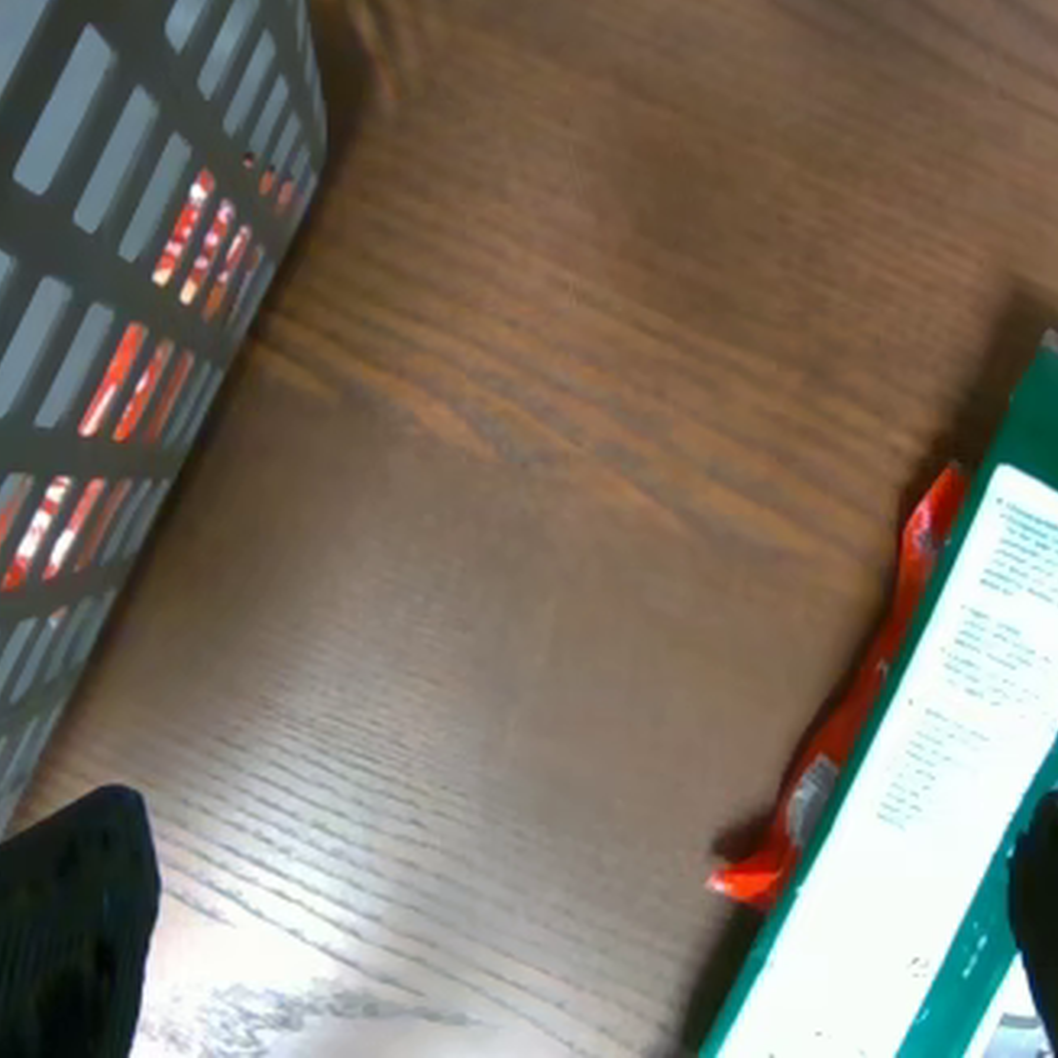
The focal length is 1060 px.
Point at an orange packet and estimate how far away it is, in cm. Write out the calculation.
Location: (752, 878)
Edge pixels: (738, 899), (966, 485)
Size in the image = sqrt((966 - 738)^2 + (899 - 485)^2) = 473 px
Physical size: about 16.1 cm
Depth = focal length * physical size / size in the image = 1060 * 16.1 / 473 = 36.1 cm
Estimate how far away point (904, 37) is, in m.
0.39
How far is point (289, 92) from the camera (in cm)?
26.4
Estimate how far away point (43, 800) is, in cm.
35.7
